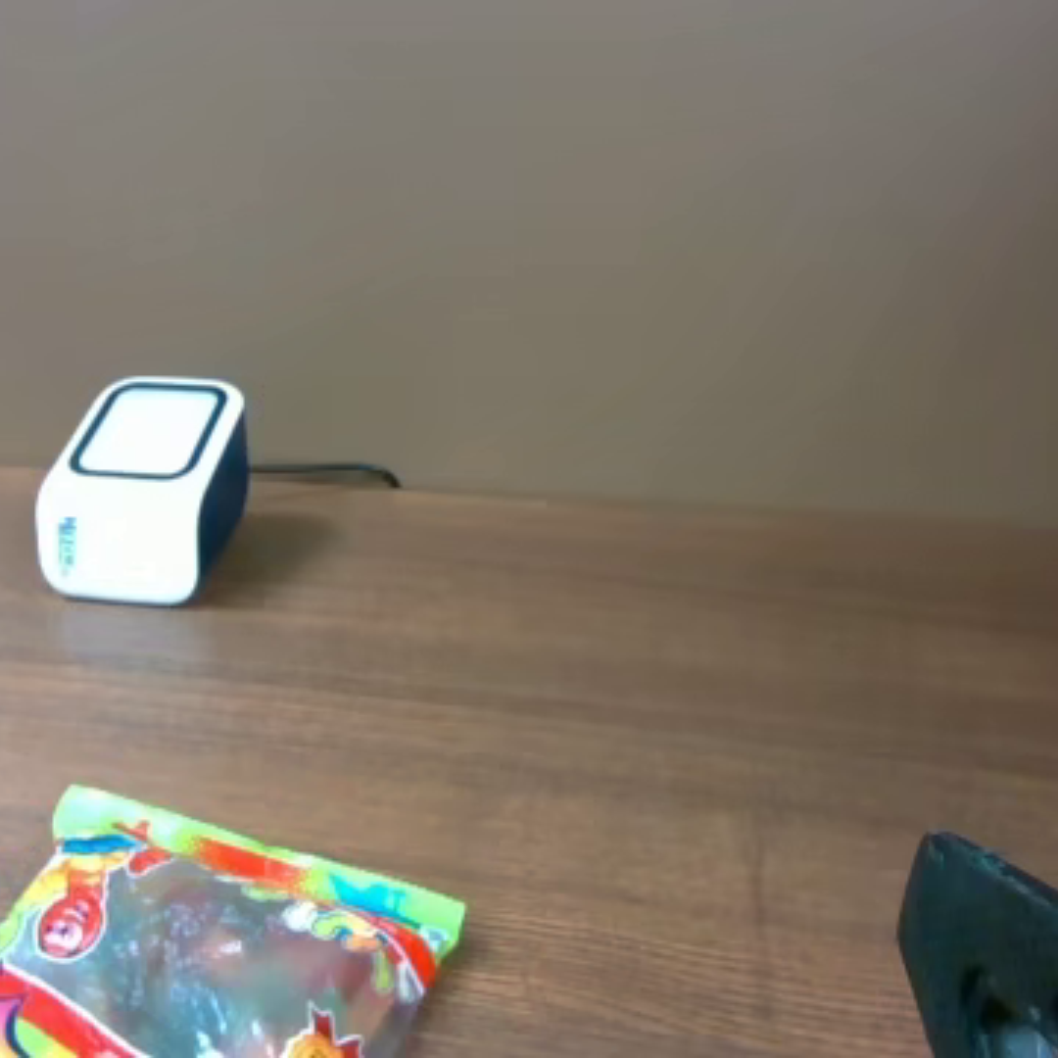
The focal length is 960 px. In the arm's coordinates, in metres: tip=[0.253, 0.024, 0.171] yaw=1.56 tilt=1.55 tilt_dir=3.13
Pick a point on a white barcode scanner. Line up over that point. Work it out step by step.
White barcode scanner: at (148, 480)
Where the gripper would land: below the image
Error right in the image ≈ -0.154 m
Error up in the image ≈ 0.381 m
Image right, in the arm's axes = (cos(yaw), sin(yaw)) = (cos(1.56), sin(1.56)) = (0.011, 1.000)
Image up, in the arm's axes = (-sin(yaw), cos(yaw)) = (-1.000, 0.011)
Move = error right × image right + error up × image up = -0.154 × (0.011, 1.000) + 0.381 × (-1.000, 0.011) = (-0.383, -0.150) m
Target = tip + move = (0.253, 0.024) + (-0.383, -0.150) = (-0.130, -0.126) m
Distance to move = √((-0.383)² + (-0.150)²) = 0.411 m
Already lined up (within 0.02 m)? 0.411 ≥ 0.02, so no
